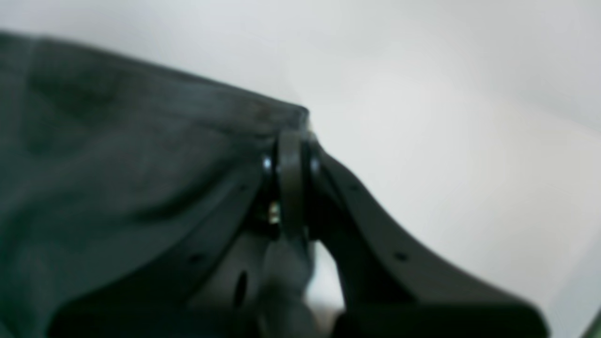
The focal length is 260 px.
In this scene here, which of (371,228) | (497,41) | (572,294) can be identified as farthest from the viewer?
(572,294)

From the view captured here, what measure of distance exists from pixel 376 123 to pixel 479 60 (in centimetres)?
5.5

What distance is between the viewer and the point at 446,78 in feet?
0.381

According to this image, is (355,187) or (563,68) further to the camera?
(563,68)

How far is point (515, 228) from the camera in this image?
138 millimetres

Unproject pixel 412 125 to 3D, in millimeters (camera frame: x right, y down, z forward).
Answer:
(51, -20, 118)

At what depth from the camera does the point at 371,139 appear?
0.386 feet

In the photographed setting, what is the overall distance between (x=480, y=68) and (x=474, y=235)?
83 mm

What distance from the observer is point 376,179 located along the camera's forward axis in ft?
0.396

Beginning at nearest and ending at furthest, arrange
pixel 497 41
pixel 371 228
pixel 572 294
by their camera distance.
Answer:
pixel 371 228 → pixel 497 41 → pixel 572 294

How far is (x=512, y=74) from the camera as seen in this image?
11.8 cm

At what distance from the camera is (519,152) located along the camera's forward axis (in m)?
0.126

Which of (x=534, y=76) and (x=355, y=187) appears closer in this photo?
(x=355, y=187)

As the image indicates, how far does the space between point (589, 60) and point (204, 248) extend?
7.18 inches

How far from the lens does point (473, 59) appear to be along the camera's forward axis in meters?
0.116

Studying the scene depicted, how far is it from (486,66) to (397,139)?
0.053 metres

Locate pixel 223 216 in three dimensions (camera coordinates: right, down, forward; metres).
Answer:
(-0.022, 0.013, 0.072)

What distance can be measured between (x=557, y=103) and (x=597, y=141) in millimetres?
36

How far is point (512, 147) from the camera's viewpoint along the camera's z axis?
0.125 m

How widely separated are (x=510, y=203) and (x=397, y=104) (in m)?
0.082

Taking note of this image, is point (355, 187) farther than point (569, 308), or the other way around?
point (569, 308)

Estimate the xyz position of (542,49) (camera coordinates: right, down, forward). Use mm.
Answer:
(111, -55, 117)

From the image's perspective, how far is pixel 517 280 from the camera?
0.148 m
